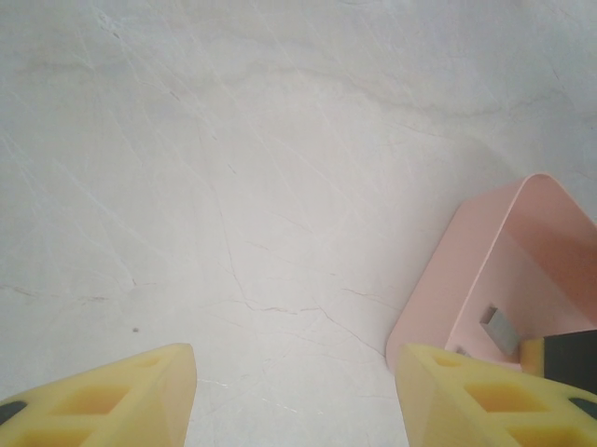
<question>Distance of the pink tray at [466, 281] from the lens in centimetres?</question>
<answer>15.9 centimeters.</answer>
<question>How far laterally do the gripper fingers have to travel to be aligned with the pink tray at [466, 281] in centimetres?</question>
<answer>Right: 7.5 centimeters.</answer>
